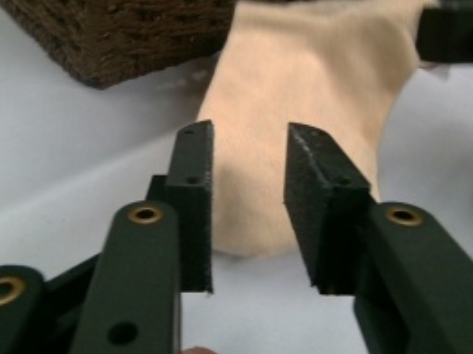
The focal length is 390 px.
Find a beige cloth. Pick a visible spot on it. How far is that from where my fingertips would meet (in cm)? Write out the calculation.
Where the fingertips would meet: pixel (246, 172), depth ≈ 11.2 cm
Beige cloth: pixel (318, 60), depth ≈ 16.3 cm
Ahead = object depth - fingertip depth = 16.3 - 11.2 = 5.1 cm
Right of the fingertips ≈ 3.5 cm
Down from the fingertips ≈ -4.4 cm
Total distance = √(ahead² + right² + down²) = √(5.1² + 3.5² + (-4.4)²) = 7.6 cm
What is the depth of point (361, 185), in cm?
7.5
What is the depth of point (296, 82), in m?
0.157
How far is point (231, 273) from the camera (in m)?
0.144
